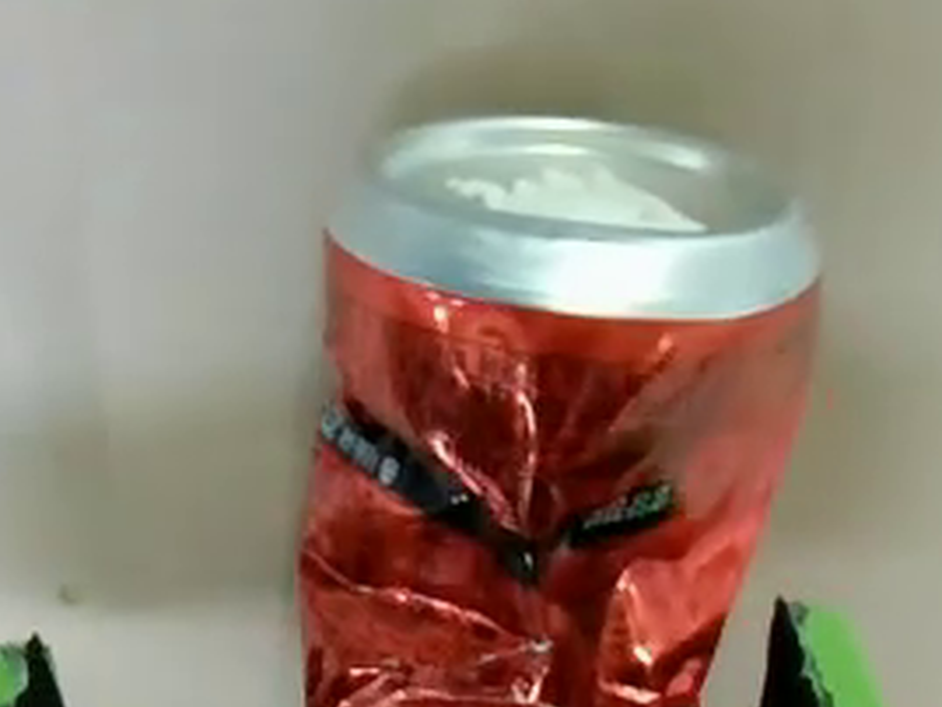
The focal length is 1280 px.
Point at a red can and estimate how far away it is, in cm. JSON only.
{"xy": [569, 334], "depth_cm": 11.4}
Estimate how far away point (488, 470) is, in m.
0.122
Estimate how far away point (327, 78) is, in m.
0.151
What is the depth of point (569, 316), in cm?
11.3
